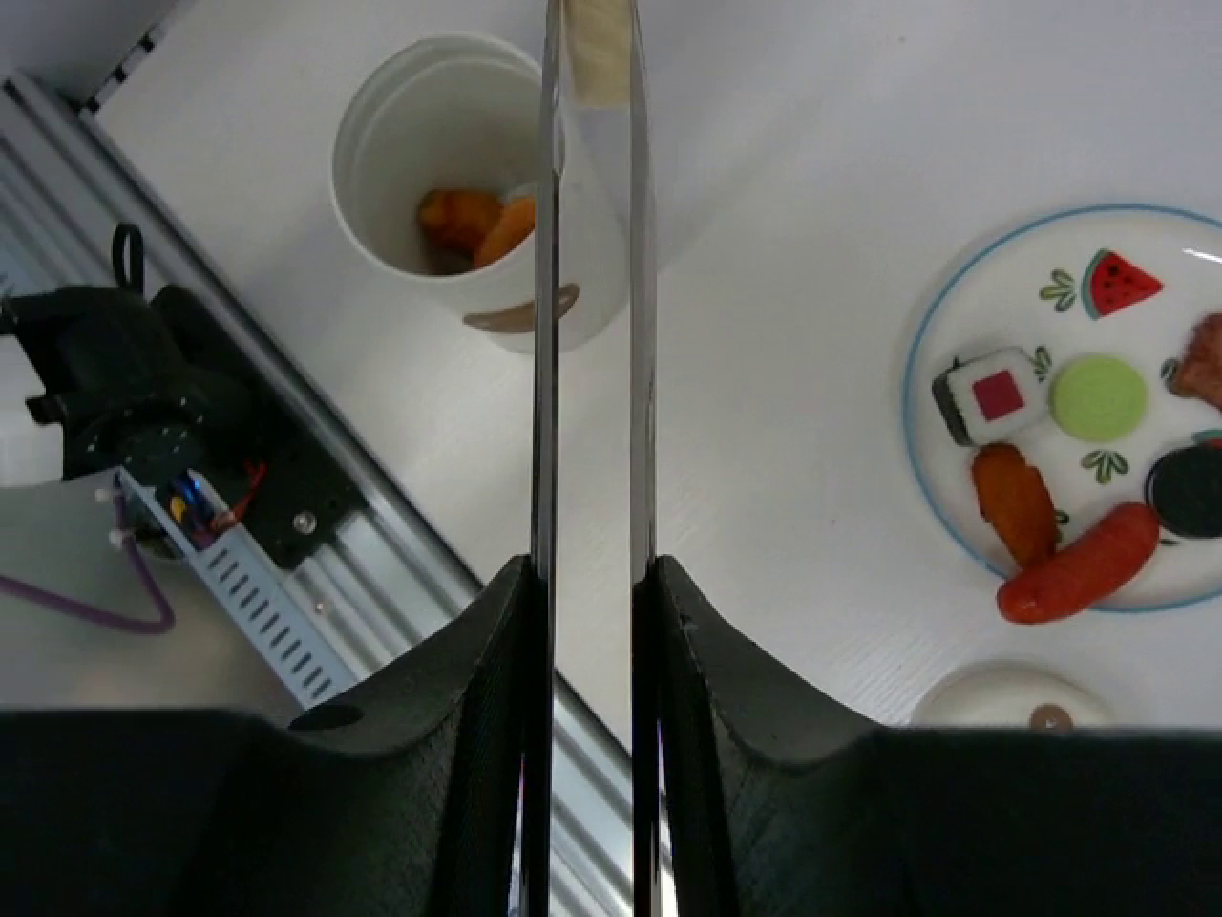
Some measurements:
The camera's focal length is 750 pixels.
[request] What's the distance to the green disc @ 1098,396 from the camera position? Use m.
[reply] Roughly 0.381 metres from the viewpoint.
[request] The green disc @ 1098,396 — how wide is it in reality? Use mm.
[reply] My estimate is 47 millimetres.
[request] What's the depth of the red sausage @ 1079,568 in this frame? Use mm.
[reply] I'd say 351 millimetres.
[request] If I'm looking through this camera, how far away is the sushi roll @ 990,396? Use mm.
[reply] Around 371 millimetres.
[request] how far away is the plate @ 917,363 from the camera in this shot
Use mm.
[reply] Approximately 396 millimetres.
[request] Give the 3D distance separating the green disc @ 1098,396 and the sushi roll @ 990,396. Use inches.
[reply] Just about 2.5 inches.
